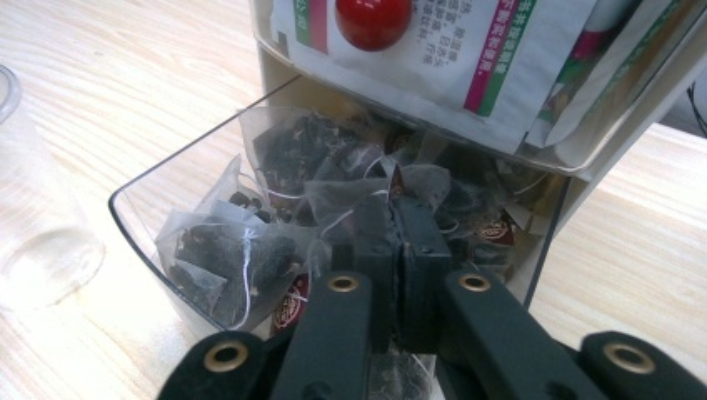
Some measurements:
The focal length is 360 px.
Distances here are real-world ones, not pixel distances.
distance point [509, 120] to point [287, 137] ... 9.7 centimeters
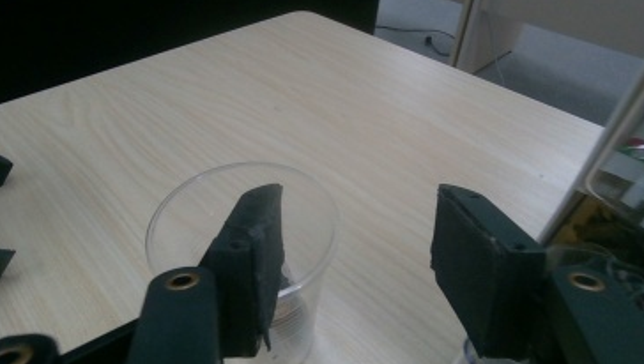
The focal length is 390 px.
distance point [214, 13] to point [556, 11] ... 108.4 centimeters
